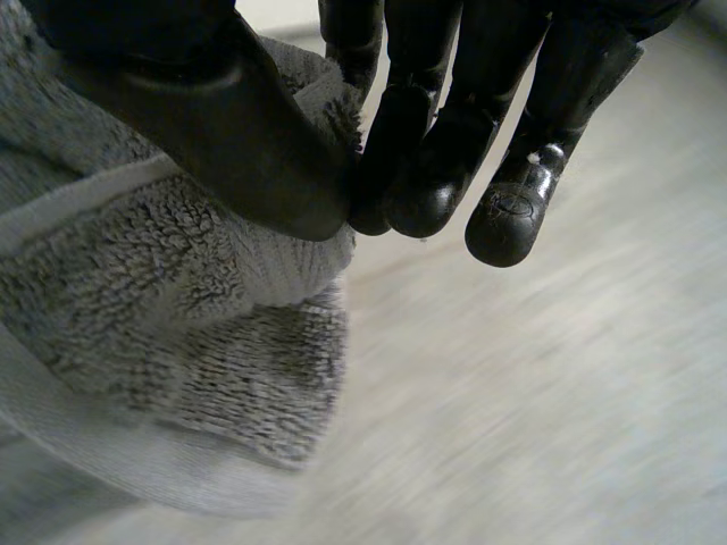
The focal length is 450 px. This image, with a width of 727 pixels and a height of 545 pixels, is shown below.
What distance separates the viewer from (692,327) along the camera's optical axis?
0.68m

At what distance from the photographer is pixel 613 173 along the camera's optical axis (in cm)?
82.0

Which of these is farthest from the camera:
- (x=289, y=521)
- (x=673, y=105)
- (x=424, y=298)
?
(x=673, y=105)

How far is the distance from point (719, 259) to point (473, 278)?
0.45 metres

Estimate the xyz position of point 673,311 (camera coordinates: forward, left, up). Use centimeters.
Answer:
(68.8, -48.6, -6.7)

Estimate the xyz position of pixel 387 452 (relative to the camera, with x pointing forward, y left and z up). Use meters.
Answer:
(0.539, -0.034, -0.222)

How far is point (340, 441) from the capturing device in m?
0.54

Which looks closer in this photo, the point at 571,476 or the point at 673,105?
the point at 571,476

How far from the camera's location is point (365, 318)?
2.039 ft

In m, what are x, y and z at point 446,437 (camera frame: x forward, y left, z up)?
(0.556, -0.109, -0.211)

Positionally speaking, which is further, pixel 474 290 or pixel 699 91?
pixel 699 91

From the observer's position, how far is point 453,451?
1.803 ft

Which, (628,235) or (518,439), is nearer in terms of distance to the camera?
(518,439)

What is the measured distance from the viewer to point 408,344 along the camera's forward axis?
2.001ft

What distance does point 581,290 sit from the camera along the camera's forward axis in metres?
0.69

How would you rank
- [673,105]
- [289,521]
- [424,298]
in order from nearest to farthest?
[289,521], [424,298], [673,105]

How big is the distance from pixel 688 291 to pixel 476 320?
36.8cm

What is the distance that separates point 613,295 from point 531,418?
0.25 metres

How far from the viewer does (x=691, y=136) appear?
0.90m

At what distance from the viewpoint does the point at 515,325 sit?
64.5 cm

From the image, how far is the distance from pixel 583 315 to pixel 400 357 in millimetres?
292

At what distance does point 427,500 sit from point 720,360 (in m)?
0.49

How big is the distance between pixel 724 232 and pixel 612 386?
1.322ft
